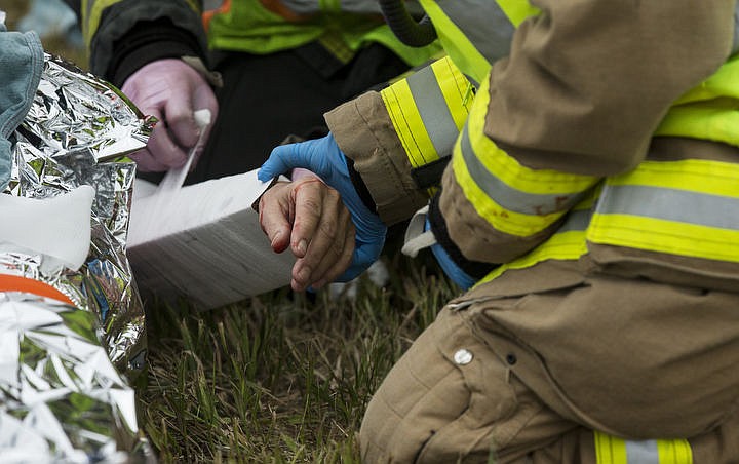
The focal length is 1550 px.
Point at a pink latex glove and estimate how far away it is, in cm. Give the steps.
Location: (170, 110)
Opposite edges: (167, 169), (171, 59)
Span in the image = √((171 − 167)² + (169 − 59)²) = 110 px
Physical span ≈ 12.8 cm
Depth = focal length × physical span ÷ span in the image = 1550 × 12.8 ÷ 110 = 180.4 cm
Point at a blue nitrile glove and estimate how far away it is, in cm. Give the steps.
Location: (339, 181)
Opposite edges: (296, 144), (379, 255)
Span in the image = √((379 − 296)² + (255 − 144)²) = 139 px
Physical span ≈ 14.3 cm
Depth = focal length × physical span ÷ span in the image = 1550 × 14.3 ÷ 139 = 159.5 cm
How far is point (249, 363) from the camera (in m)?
1.564
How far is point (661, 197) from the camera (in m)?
1.239
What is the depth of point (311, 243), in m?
1.507
